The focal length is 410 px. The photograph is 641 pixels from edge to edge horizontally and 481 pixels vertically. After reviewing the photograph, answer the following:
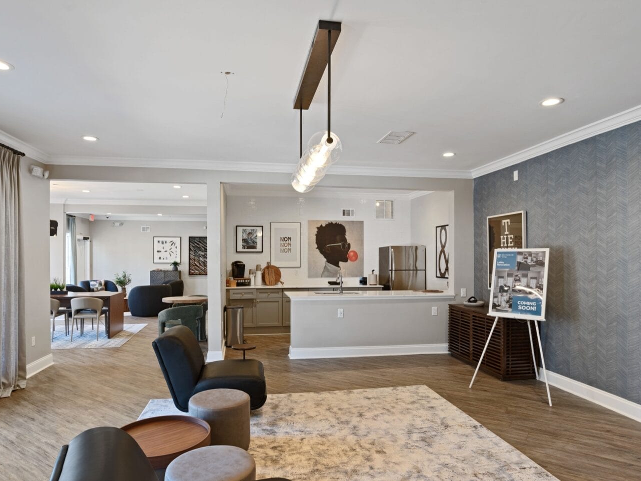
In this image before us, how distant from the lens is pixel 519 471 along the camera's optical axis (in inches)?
105

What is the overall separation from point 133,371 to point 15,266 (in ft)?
5.95

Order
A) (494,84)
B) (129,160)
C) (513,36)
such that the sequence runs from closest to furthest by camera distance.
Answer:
(513,36) → (494,84) → (129,160)

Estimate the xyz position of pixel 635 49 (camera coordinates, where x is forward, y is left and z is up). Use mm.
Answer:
(2451, -1870, 1133)

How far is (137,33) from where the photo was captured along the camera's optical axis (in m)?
2.21

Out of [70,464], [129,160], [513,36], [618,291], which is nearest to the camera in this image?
[70,464]

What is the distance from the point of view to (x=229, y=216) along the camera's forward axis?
7552mm

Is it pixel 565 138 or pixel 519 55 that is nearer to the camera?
pixel 519 55

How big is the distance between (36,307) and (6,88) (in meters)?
2.89

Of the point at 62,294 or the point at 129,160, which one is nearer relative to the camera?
the point at 129,160

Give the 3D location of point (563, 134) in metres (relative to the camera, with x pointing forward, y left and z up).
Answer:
(4.17, -2.46, 1.08)

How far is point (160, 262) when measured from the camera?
12.3 metres

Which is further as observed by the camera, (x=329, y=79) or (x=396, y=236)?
(x=396, y=236)

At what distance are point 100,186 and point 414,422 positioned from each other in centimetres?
684

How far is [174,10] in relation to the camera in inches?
78.6

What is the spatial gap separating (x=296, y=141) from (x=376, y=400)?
279 centimetres

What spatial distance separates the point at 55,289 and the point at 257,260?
156 inches

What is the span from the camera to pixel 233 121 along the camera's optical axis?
12.2ft

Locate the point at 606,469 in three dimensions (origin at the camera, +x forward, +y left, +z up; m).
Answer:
(2.75, -1.91, -1.53)

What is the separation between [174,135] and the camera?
163 inches

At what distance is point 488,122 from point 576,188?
1.27 metres

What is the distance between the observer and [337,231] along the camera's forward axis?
7.89 meters

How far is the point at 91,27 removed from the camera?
2.14 m
